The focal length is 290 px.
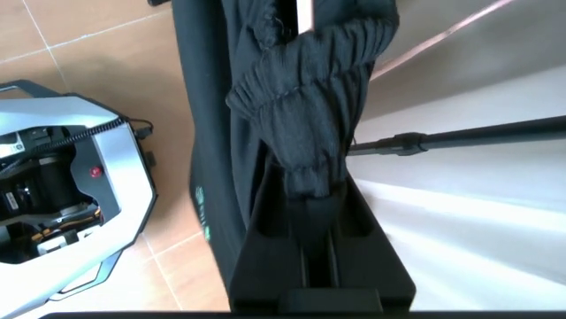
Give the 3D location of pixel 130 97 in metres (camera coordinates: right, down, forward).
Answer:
(-0.560, -0.232, 1.041)

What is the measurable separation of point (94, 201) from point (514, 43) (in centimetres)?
106.6

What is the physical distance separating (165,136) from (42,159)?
0.378m

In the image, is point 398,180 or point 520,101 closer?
point 520,101

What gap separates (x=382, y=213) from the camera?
100.8 centimetres

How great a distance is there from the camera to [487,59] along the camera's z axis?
1.511 ft

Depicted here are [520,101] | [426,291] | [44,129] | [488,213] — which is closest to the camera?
[520,101]

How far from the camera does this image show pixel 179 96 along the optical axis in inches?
43.00

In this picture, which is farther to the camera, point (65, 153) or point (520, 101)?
point (65, 153)

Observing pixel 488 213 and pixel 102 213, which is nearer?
pixel 488 213

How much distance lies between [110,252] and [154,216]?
250mm

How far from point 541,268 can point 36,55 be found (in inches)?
59.84

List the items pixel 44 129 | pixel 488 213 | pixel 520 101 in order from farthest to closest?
pixel 44 129, pixel 488 213, pixel 520 101

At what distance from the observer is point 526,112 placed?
430 millimetres

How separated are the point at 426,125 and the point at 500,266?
35.9 cm

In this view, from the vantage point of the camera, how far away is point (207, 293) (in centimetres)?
109.6

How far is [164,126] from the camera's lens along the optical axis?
3.514ft

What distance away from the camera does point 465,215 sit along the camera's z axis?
2.211ft

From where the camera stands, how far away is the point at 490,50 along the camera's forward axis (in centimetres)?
45.9

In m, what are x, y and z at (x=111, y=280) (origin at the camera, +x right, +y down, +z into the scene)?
(-0.616, 0.433, 1.016)

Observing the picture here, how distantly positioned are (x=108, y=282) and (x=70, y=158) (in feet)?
1.610

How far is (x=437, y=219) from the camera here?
2.518 feet

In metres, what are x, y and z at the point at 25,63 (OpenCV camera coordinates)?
(-0.871, -0.331, 0.947)
